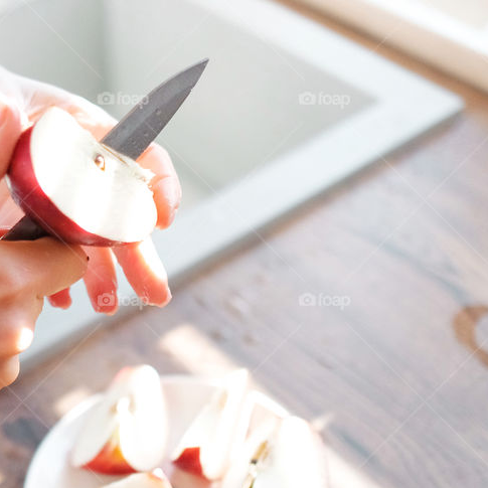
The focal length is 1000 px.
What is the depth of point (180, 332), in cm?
54.9
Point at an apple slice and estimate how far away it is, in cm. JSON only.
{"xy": [79, 184], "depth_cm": 40.9}
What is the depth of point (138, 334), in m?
0.550
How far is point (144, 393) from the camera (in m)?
0.489
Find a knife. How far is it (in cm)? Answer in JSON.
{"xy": [29, 227], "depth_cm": 42.1}
